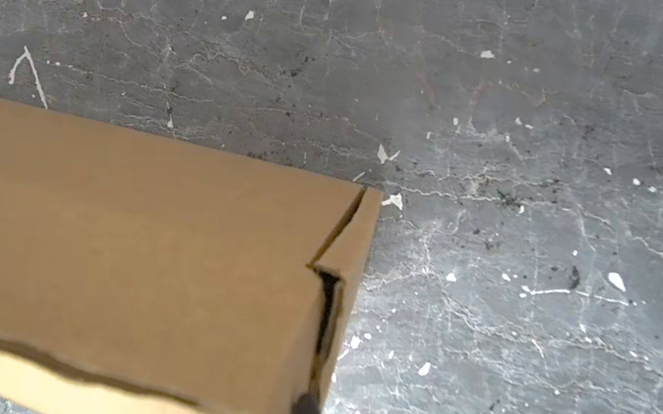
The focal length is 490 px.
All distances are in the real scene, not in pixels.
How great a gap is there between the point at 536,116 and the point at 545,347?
0.108 meters

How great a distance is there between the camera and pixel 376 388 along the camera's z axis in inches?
10.69

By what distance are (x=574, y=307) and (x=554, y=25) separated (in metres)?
0.136

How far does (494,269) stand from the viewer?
26.6 cm

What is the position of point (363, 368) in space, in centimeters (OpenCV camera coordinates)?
(1.5, 7.6, 27.2)

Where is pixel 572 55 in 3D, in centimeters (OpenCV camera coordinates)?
(12.6, -7.6, 26.3)

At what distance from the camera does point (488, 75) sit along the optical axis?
0.267m

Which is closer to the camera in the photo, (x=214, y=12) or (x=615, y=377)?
(x=615, y=377)

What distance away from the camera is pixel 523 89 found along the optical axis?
265mm

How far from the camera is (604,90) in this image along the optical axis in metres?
0.261

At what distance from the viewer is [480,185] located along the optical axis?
26.7 cm

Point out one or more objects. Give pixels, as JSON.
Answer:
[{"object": "paper box", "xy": [43, 212]}]

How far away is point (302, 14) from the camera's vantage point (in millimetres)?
279

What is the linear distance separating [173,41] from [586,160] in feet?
0.787

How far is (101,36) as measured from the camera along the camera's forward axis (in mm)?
293

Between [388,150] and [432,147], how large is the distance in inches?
0.93
